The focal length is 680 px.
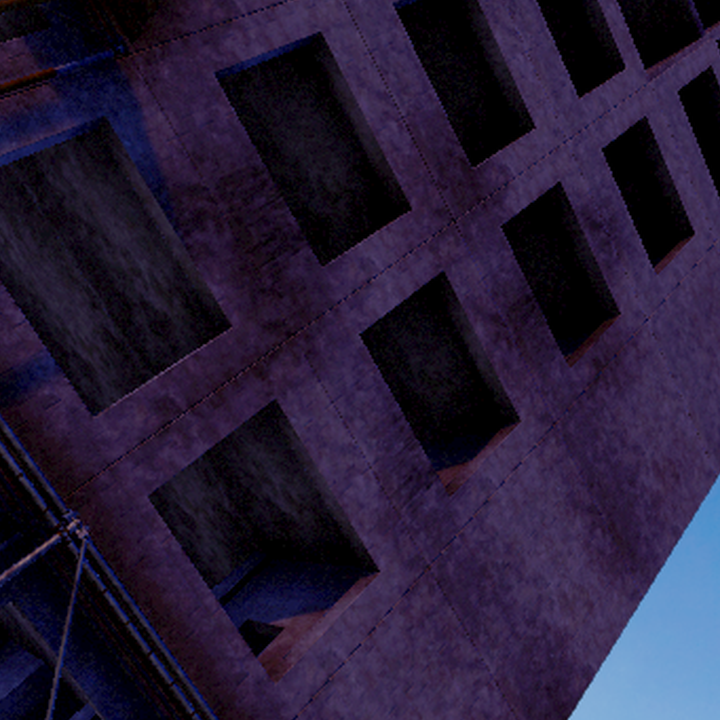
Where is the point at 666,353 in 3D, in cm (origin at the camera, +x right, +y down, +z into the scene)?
(636, -3, 1535)

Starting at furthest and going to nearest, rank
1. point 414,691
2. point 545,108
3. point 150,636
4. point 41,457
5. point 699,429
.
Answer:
point 699,429
point 545,108
point 414,691
point 41,457
point 150,636

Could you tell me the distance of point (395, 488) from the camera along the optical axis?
390 inches

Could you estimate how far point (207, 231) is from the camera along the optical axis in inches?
344

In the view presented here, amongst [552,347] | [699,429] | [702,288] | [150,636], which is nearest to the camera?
[150,636]

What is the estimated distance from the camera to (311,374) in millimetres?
9329

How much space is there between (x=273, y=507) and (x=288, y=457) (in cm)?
166

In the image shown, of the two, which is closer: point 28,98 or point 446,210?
point 28,98

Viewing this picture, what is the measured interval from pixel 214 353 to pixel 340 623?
399 cm

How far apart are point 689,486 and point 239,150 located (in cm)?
1165

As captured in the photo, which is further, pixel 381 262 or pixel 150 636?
pixel 381 262

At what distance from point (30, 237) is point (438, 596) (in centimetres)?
964

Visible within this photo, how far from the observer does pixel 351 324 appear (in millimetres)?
9967

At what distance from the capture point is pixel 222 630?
25.3 ft

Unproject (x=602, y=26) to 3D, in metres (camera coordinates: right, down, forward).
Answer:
(5.04, -7.00, 16.20)

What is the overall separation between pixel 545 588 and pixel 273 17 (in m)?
9.86

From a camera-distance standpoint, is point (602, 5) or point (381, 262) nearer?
point (381, 262)

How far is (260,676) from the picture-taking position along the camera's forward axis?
792 centimetres

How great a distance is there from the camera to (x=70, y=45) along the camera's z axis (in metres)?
8.04

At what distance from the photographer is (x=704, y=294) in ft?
55.3

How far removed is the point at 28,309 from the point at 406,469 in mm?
9364

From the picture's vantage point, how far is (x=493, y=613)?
10678 millimetres

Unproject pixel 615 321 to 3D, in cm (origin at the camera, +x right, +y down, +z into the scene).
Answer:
(496, -66, 1433)
